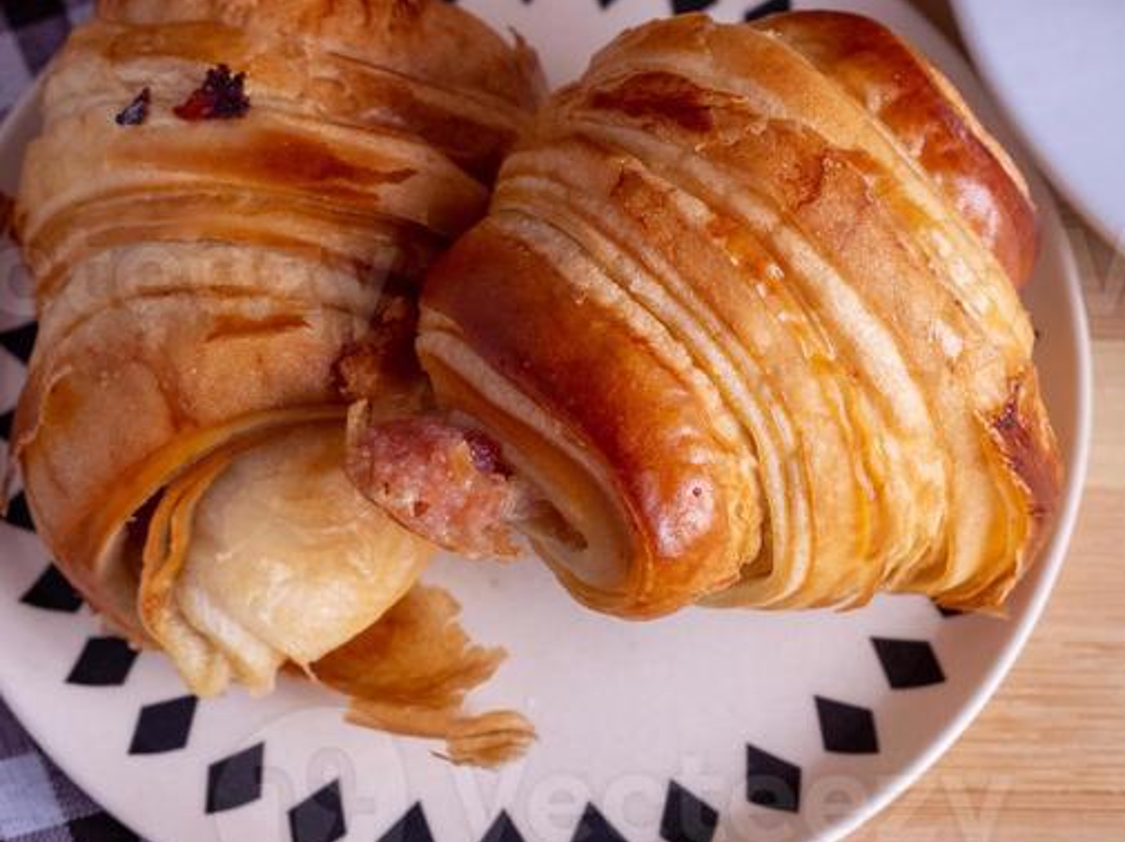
Input: What is the depth value of the croissant at pixel (738,333)?
Output: ~17.7 inches
Input: Where along the depth axis is point (1121,61), counting from the camera?
Output: ~19.7 inches
Input: Is point (745,778) more distant from the camera than 40 inches? Write 1 for yes and 0 for no.
Output: 0
Input: Quick check: how far is point (448,669) from the croissant at pixel (738,333)?
Output: ~3.2 inches
Input: Is point (448,669) less than 14 inches away from where the picture was taken? Write 1 for yes and 0 for no.
Output: 0
Input: What distance separates point (898,638) from the camera?
Output: ~19.6 inches
